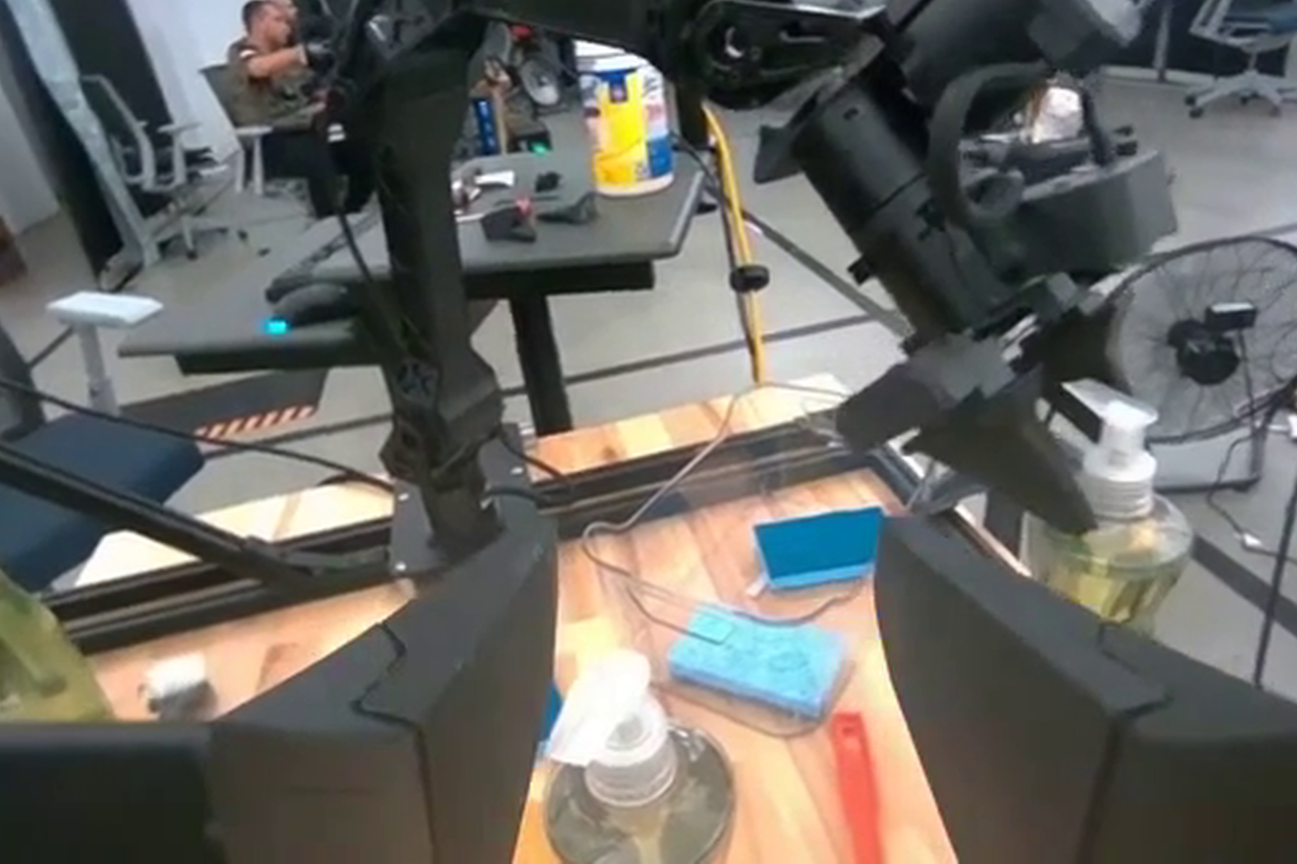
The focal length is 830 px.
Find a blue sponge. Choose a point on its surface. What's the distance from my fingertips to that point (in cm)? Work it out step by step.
Where the fingertips would meet: at (725, 550), depth: about 10.9 cm
Blue sponge: at (773, 663), depth: about 53.2 cm
Forward = object depth - fingertip depth = 53.2 - 10.9 = 42.3 cm
Right of the fingertips: about 7.2 cm
Down from the fingertips: about 14.5 cm
Straight-line distance = sqrt(forward^2 + right^2 + down^2) = sqrt(42.3^2 + 7.2^2 + 14.5^2) = 45.3 cm
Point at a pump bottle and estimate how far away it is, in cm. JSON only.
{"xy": [3, 663], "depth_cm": 52.4}
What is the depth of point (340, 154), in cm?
51.8
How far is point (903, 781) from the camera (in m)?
0.47
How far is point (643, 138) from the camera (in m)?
1.08
